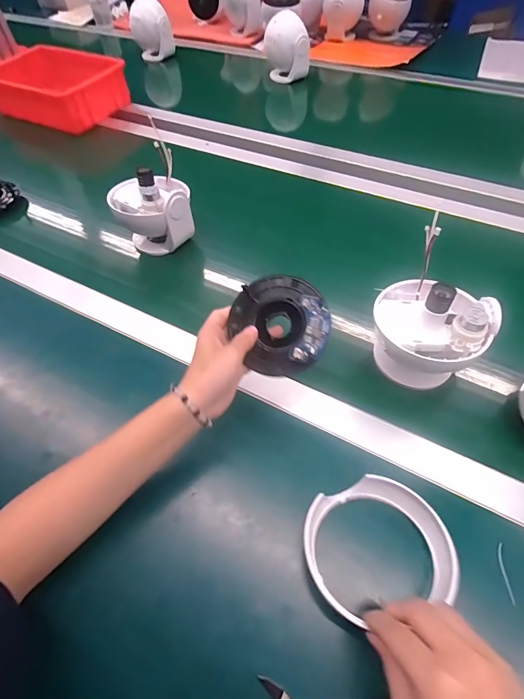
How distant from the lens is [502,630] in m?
0.306

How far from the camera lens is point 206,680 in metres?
0.299

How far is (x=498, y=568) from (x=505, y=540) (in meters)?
0.024

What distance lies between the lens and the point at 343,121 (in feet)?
4.260

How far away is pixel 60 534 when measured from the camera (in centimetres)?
29.6

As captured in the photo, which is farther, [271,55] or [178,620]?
[271,55]

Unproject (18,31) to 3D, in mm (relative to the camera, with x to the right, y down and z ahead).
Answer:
(-839, -1097, 1248)

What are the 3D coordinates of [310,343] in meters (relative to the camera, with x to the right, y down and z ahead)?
(0.047, -0.006, 0.362)

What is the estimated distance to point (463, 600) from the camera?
32.6cm

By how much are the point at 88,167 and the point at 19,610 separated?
122.8 centimetres

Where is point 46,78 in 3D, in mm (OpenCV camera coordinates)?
(-541, -681, 911)

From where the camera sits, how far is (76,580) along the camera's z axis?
0.983 ft

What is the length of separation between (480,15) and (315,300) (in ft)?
7.625

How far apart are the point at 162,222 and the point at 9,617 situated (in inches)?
17.86

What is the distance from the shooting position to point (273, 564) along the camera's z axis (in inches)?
13.27

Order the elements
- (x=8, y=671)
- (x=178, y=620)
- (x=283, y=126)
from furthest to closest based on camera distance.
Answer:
(x=283, y=126) → (x=178, y=620) → (x=8, y=671)

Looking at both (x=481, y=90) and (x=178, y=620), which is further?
(x=481, y=90)

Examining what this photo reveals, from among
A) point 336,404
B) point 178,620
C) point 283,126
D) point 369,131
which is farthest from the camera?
point 369,131

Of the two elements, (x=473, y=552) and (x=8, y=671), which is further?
(x=473, y=552)

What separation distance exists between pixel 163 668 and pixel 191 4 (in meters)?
1.566

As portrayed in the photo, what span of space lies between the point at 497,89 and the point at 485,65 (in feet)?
0.351

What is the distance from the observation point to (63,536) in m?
0.299

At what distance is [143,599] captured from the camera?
0.309 meters
